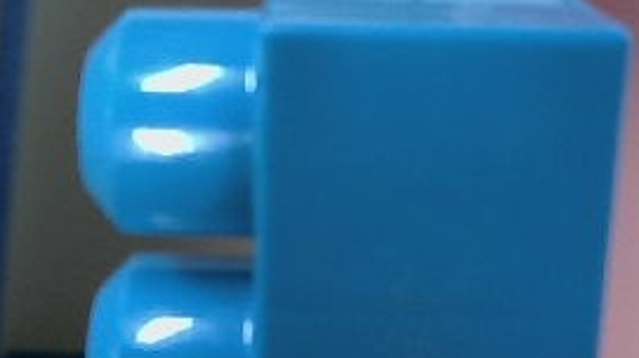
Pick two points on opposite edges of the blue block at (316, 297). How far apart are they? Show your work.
Physical size ~ 5.9 cm
Edge pixels: (100, 297), (600, 297)
Size in pixels = 600 - 100 = 500 px
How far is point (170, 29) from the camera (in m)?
0.129
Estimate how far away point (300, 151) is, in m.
0.115
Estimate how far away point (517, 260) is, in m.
0.116
